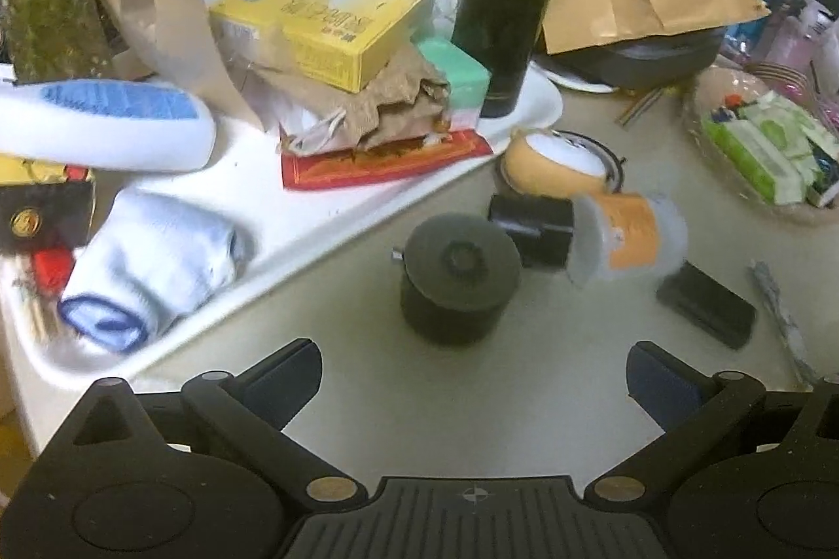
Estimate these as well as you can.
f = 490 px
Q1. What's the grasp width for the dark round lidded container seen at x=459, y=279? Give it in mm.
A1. Looks like 56 millimeters.

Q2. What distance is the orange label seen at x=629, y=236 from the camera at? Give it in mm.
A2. The orange label seen at x=629, y=236 sits about 255 millimeters away.

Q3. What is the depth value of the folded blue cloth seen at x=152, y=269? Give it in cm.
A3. Somewhere near 19.3 centimeters.

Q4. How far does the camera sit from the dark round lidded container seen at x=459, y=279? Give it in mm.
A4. 229 millimeters from the camera.

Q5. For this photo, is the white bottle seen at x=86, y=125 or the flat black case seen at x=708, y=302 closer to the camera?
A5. Pretty sure it's the white bottle.

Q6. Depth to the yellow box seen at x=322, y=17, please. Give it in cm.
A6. The yellow box seen at x=322, y=17 sits about 24.1 centimeters away.

